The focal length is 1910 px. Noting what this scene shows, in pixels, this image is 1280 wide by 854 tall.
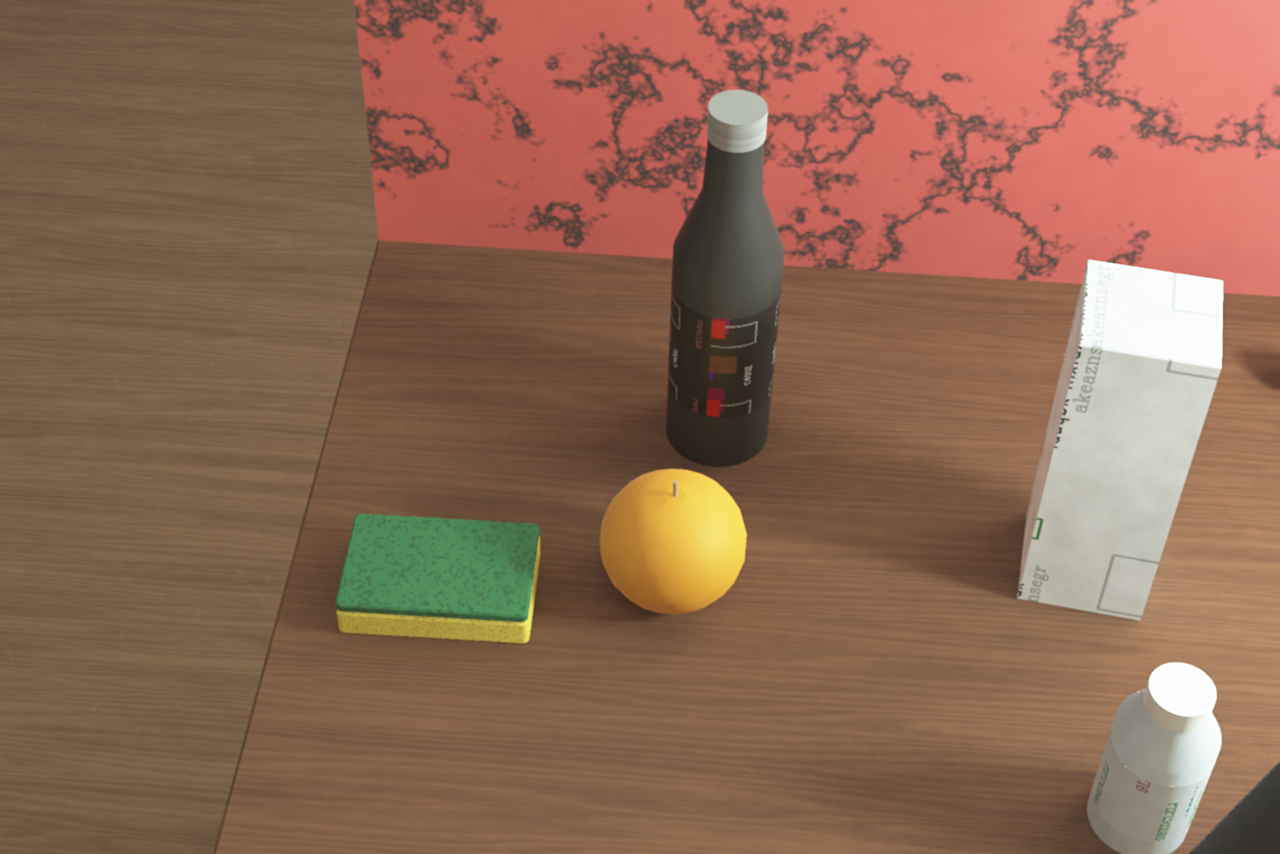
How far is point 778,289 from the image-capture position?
3.387 ft

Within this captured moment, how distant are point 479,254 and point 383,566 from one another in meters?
0.289

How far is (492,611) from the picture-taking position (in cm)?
99.6

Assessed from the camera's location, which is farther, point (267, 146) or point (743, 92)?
point (267, 146)

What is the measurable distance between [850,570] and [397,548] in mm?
247

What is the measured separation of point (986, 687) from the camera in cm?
99.7

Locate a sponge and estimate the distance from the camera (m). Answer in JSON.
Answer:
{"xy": [439, 578], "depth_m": 1.011}

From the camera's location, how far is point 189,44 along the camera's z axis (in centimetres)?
266.7

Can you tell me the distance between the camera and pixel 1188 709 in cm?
86.2

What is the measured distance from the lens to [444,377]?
115.4cm

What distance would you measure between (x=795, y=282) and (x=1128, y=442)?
0.328m

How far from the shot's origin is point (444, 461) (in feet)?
3.625

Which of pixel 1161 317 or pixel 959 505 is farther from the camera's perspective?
pixel 959 505

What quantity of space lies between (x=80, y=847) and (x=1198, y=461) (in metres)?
1.118

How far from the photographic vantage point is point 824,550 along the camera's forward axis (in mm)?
1062

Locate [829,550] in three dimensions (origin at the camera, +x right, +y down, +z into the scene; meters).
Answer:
(0.105, 0.069, 1.062)

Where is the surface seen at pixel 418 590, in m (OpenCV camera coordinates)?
(-0.116, 0.086, 1.005)
